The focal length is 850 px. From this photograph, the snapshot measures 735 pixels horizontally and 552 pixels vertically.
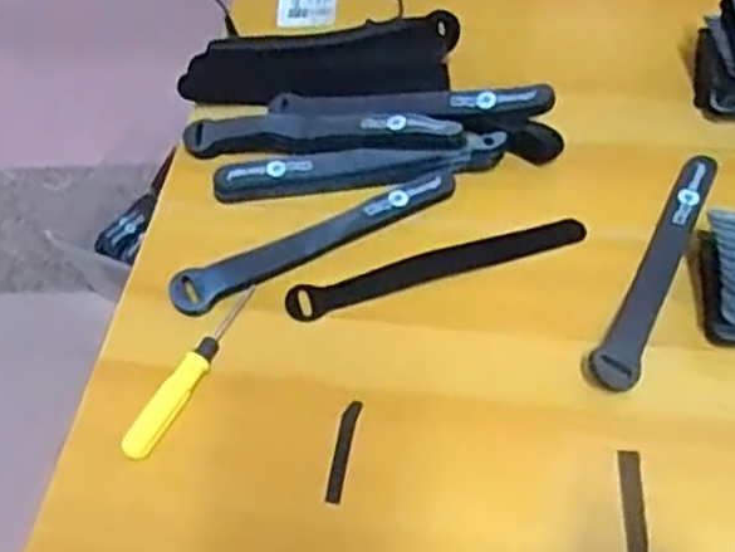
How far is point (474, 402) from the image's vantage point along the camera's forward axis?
0.49 metres

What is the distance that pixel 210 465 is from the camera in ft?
1.54

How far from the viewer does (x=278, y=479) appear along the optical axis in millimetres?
466

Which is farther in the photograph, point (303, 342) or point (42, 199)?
point (42, 199)

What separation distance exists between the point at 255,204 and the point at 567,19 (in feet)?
1.01

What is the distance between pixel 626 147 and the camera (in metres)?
0.60

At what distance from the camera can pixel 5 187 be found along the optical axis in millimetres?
1308

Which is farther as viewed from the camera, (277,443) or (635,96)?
(635,96)

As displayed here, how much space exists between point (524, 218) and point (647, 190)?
0.09 m

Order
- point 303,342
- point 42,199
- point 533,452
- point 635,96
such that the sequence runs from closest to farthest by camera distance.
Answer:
point 533,452 → point 303,342 → point 635,96 → point 42,199

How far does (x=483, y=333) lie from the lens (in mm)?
520

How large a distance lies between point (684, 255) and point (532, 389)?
0.446ft

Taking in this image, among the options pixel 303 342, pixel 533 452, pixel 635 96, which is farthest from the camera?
pixel 635 96

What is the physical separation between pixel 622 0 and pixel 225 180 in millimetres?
372

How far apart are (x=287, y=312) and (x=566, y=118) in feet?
0.82

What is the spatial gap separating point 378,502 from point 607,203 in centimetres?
25.2

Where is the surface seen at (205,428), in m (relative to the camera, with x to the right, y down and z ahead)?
(-0.092, 0.086, 0.483)

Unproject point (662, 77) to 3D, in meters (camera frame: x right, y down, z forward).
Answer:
(0.222, -0.150, 0.645)

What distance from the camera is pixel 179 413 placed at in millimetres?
487

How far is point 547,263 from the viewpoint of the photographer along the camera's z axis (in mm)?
546

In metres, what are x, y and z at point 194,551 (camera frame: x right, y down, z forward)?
(-0.090, 0.143, 0.444)

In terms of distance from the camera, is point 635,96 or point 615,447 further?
point 635,96

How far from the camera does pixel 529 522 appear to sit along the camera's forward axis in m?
0.44
